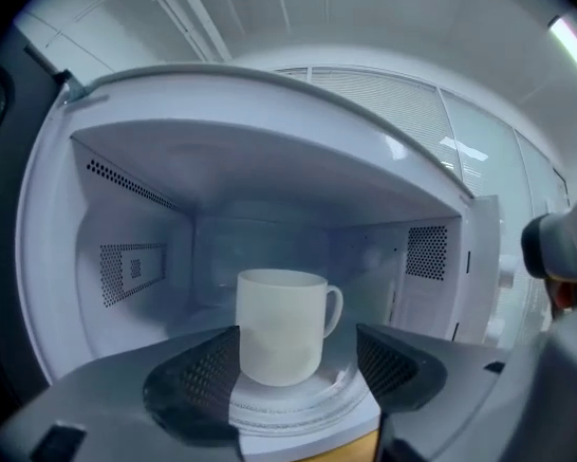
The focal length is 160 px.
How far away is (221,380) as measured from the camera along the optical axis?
0.062 metres

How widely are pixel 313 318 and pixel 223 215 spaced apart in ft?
0.839

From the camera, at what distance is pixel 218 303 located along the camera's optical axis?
0.302 metres

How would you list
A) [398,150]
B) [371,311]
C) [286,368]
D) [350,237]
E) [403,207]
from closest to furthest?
1. [398,150]
2. [286,368]
3. [403,207]
4. [371,311]
5. [350,237]

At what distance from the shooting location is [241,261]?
32.2 centimetres

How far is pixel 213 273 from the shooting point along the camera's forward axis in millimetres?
310

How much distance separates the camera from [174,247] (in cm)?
25.3

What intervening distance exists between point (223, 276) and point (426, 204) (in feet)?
1.136

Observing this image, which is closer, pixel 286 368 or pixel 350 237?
pixel 286 368

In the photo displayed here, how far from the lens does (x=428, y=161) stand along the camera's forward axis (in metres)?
0.090

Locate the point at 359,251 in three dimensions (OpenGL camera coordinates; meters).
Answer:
(0.121, -0.033, -0.254)

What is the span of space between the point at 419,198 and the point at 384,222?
114 millimetres

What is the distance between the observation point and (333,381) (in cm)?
11.7

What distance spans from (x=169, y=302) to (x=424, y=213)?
0.378 m

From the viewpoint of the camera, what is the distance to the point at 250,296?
111mm

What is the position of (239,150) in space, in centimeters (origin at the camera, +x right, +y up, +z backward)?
(-2.6, 4.3, -8.0)

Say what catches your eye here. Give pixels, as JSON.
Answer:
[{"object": "turntable", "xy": [303, 404]}]

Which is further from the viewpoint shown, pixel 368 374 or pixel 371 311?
pixel 371 311
